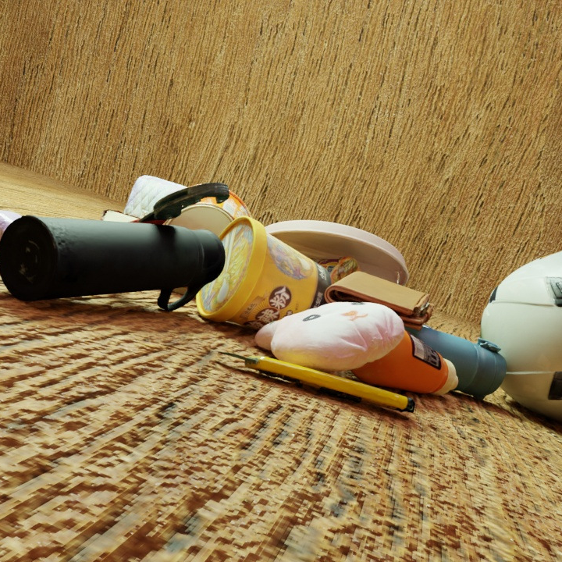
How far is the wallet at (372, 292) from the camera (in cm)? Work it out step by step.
Opposite edges: (332, 284), (431, 314)
Actual span ≈ 11.5 cm
Span in the image = √((431 − 332)² + (314 − 284)²) = 103 px
Focal length ≈ 720 px
Depth = focal length × actual span / span in the image = 720 × 11.5 / 103 = 80.4 cm
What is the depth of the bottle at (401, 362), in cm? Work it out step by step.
Opposite edges: (353, 369), (456, 387)
Actual span ≈ 10.7 cm
Span in the image = √((456 − 353)² + (387 − 369)²) = 105 px
Depth = focal length × actual span / span in the image = 720 × 10.7 / 105 = 73.4 cm
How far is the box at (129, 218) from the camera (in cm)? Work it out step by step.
Opposite edges: (105, 210), (185, 290)
Actual span ≈ 14.6 cm
Span in the image = √((185 − 105)² + (290 − 210)²) = 113 px
Depth = focal length × actual span / span in the image = 720 × 14.6 / 113 = 93.0 cm
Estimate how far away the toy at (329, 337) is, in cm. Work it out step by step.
Opposite edges: (256, 344), (405, 330)
Actual span ≈ 13.9 cm
Span in the image = √((405 − 256)² + (344 − 330)²) = 150 px
Depth = focal length × actual span / span in the image = 720 × 13.9 / 150 = 66.7 cm
